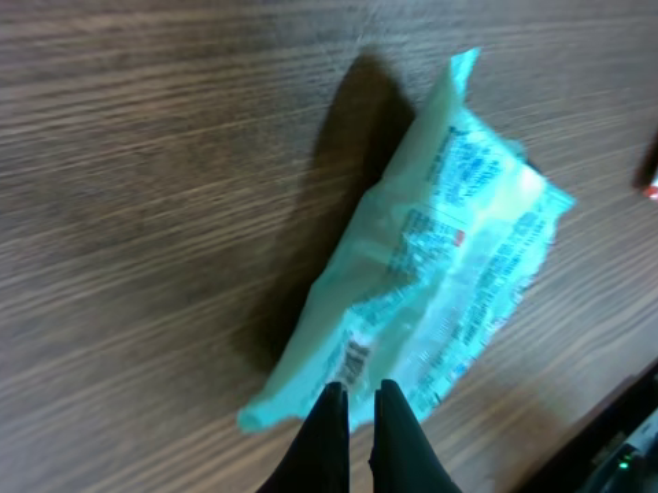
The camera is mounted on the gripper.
Which is the far one, the spot at x=576, y=29 or the spot at x=274, y=306?
A. the spot at x=576, y=29
B. the spot at x=274, y=306
-> A
Depth to the spot at x=509, y=418, please.
A. 27.7 cm
B. 8.8 cm
C. 49.3 cm
D. 15.6 cm
-> A
camera distance: the spot at x=451, y=95 less than the spot at x=325, y=215?
A. Yes
B. No
-> A
What depth does the camera see the spot at x=373, y=299 at?
A. 13.0 cm
B. 26.0 cm
-> A
what depth is the spot at x=509, y=252 at
A. 14.6 cm
B. 28.4 cm
-> A
